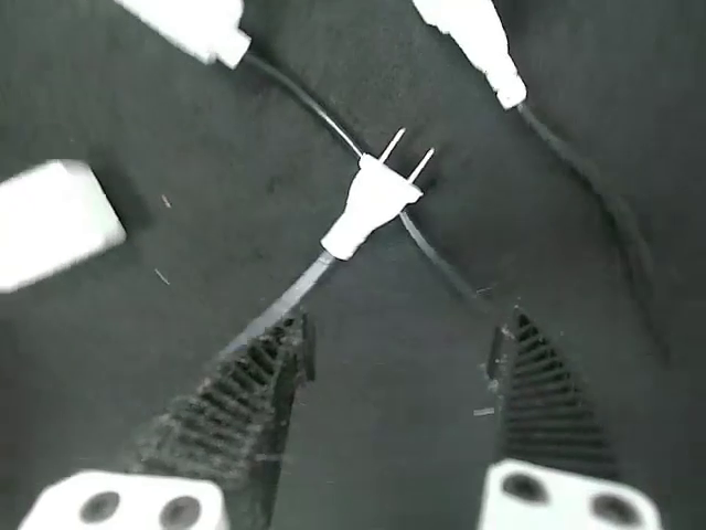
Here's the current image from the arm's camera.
- The point at (392, 254) — depth?
- Approx. 7.8 inches
- Give me the range from the camera to the point at (642, 295).
- Approx. 8.0 inches
- the depth at the point at (237, 192)?
- Approx. 7.6 inches
- Between the point at (642, 295) and the point at (237, 192), what's the distance?
- Approx. 6.6 inches
- How far does the point at (656, 146) lie from the point of view of this shot?
- Approx. 7.5 inches
- Give the depth of the point at (386, 243) relative to the camera.
- Approx. 7.8 inches
- What is the distance between the camera and the point at (441, 182)?
- Approx. 7.6 inches
- distance camera the point at (365, 32)
- Approx. 7.2 inches
